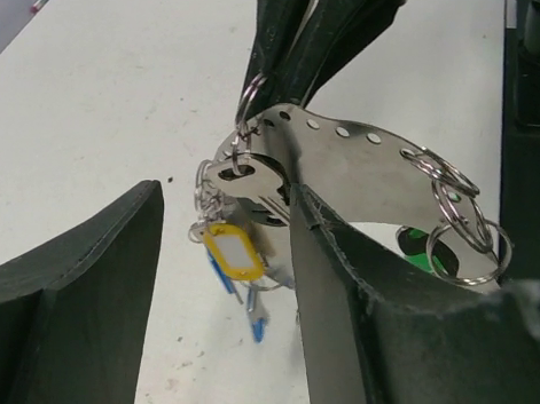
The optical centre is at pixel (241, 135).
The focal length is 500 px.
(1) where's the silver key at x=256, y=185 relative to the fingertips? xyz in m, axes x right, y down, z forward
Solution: (0.010, 0.000, 0.013)
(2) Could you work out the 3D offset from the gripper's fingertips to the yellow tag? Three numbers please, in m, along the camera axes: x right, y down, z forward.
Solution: (0.000, 0.025, 0.042)
